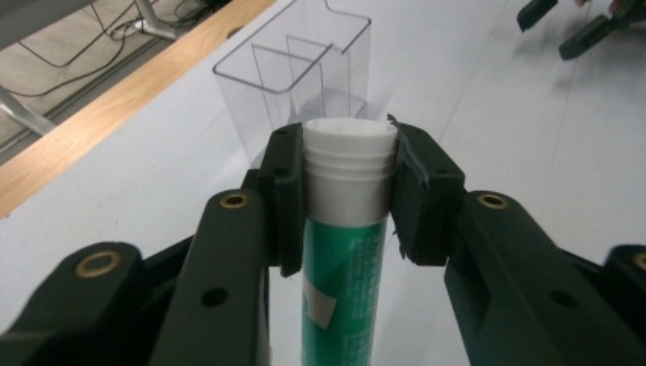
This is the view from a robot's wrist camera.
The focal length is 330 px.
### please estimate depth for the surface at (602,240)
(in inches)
9.2

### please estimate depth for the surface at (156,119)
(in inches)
13.7

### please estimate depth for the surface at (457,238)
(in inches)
3.2

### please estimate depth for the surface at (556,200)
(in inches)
10.0

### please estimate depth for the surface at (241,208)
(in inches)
3.0

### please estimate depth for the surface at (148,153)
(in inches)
12.5

